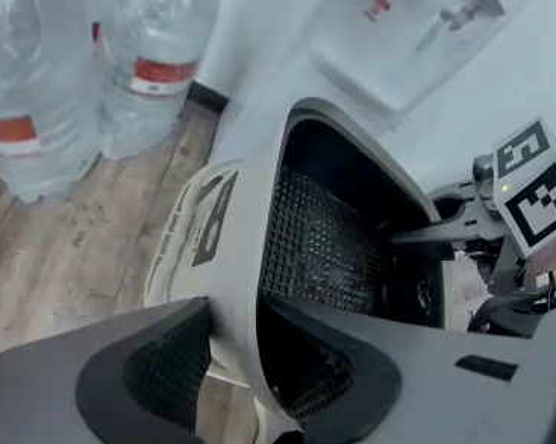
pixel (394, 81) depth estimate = 15.3 inches.
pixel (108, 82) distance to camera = 14.7 inches.
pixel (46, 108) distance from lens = 8.0 inches.
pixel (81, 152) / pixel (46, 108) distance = 6.7 inches.
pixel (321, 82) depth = 14.9 inches.
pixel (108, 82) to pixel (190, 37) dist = 8.9 inches.
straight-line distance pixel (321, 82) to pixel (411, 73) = 7.3 inches.
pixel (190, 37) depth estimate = 14.0 inches.
